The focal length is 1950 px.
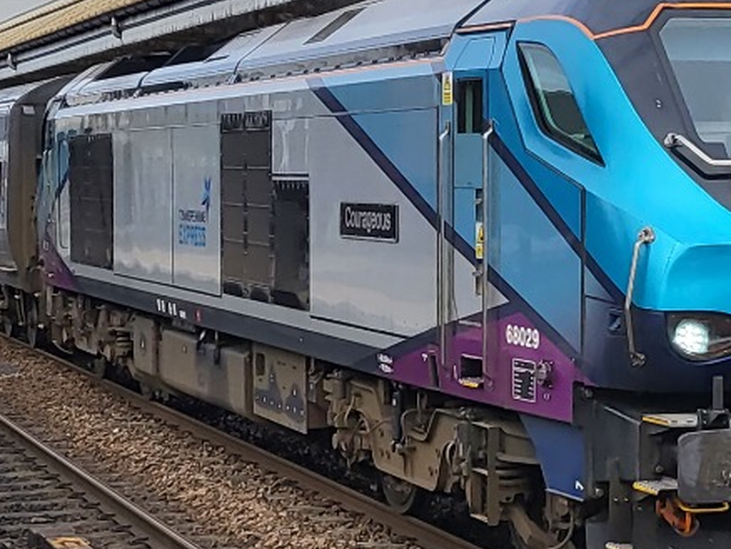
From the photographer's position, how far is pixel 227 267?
45.6ft

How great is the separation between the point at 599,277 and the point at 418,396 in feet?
8.79

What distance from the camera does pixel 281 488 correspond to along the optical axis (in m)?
13.3

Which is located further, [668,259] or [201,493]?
[201,493]

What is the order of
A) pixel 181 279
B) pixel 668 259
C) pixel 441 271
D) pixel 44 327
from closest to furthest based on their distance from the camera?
pixel 668 259
pixel 441 271
pixel 181 279
pixel 44 327

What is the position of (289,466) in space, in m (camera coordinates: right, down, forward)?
(-0.54, 1.36, 13.82)

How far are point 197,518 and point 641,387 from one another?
16.4 feet

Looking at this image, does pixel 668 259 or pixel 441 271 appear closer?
pixel 668 259

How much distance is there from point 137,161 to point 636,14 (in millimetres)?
8334

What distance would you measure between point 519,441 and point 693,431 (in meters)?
1.46

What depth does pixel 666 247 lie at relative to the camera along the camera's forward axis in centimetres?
812

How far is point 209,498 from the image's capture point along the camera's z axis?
13.3m

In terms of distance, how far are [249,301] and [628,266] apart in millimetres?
5509

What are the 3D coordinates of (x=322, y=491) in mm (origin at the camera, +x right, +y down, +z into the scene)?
(-282, 1442, 12936)

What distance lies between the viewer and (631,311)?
821 centimetres

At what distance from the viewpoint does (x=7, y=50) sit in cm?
3345

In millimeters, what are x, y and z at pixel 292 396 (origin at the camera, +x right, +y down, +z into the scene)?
(-487, 819, 13110)

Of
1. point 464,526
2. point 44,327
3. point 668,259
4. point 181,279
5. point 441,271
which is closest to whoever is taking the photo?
point 668,259

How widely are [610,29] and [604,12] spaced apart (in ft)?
0.37

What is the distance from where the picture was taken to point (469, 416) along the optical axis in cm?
1002

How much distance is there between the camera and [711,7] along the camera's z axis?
8.87m

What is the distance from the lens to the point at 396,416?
36.6ft
